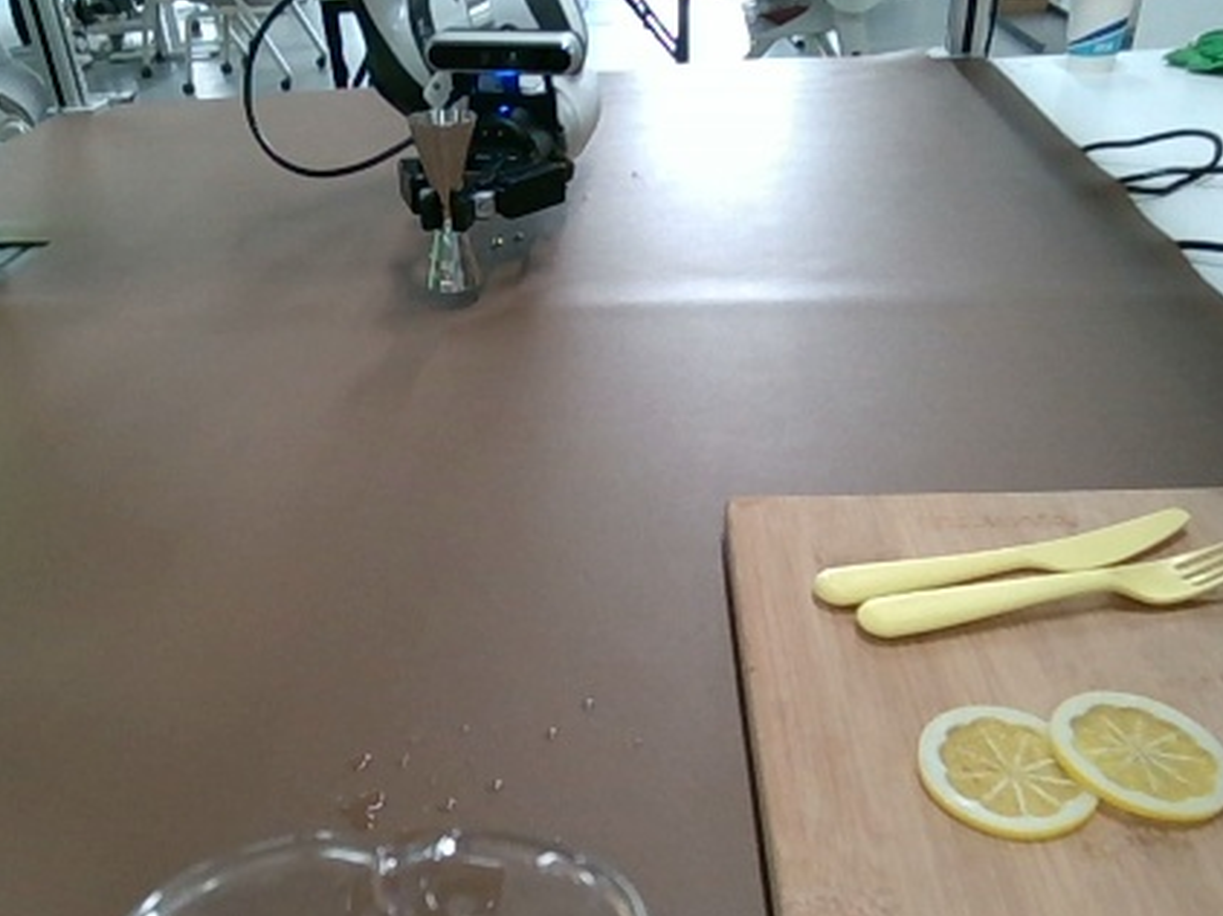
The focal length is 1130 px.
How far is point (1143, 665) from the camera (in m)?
0.416
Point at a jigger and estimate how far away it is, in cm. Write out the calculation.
Location: (441, 128)
Opposite edges: (441, 108), (448, 293)
Size in the image = √((448 - 441)² + (293 - 108)²) = 185 px
Real size ≈ 12.8 cm
Distance = focal length · real size / size in the image = 1130 · 12.8 / 185 = 78.2 cm
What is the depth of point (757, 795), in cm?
39.2
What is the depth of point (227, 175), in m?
1.181
